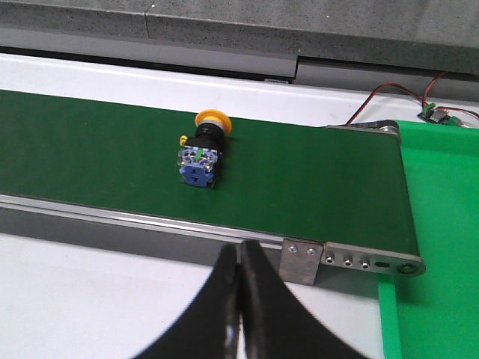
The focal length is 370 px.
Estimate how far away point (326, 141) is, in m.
0.39
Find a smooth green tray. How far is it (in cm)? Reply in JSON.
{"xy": [431, 315], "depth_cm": 33.1}
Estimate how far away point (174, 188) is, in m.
0.34
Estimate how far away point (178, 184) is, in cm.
34.7
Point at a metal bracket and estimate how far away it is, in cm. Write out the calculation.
Position in the image: (300, 254)
Opposite edges: (281, 258), (318, 264)
Span in pixels = sqrt((318 - 281)^2 + (264 - 258)^2) = 37 px
True span ≈ 3.2 cm
Distance from the camera = focal length * true span / span in pixels = 370 * 3.2 / 37 = 32.0 cm
